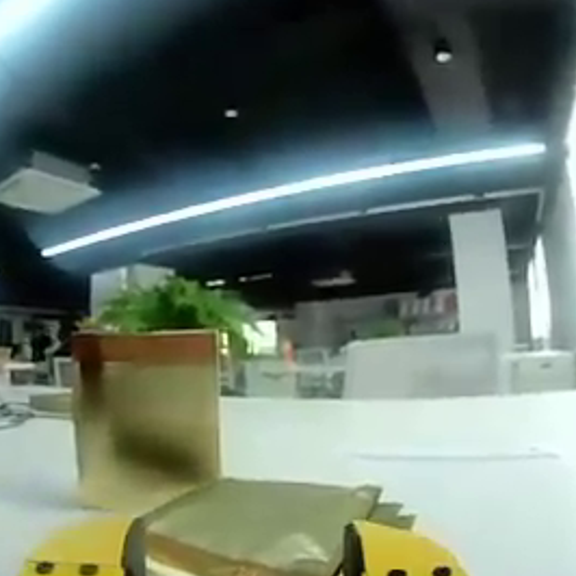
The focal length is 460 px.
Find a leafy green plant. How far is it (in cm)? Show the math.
Position in the image: (176, 306)
Edges: (110, 297), (257, 324)
Size in the image = √((257 − 110)² + (324 − 297)²) = 149 px
True size ≈ 34.1 cm
Depth = focal length × true size / size in the image = 460 × 34.1 / 149 = 105.3 cm
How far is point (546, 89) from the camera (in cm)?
283.5
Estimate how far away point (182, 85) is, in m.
2.919
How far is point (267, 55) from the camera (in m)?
2.679
